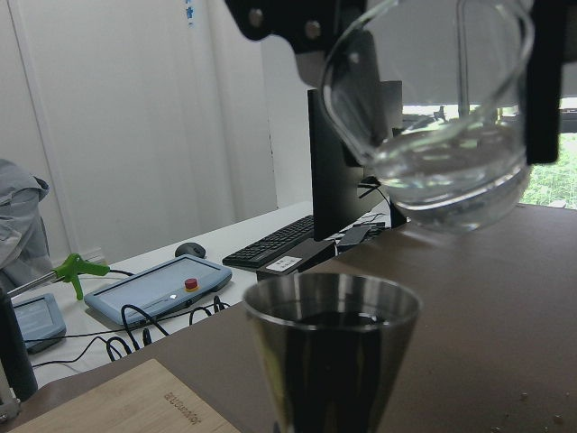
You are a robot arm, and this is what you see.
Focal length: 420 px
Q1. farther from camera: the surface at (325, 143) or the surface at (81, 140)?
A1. The surface at (81, 140)

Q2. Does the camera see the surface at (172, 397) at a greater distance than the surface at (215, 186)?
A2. No

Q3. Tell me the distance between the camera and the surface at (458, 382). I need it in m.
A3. 0.49 m

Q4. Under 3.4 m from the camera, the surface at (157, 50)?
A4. Yes

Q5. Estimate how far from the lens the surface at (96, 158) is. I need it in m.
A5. 2.40 m

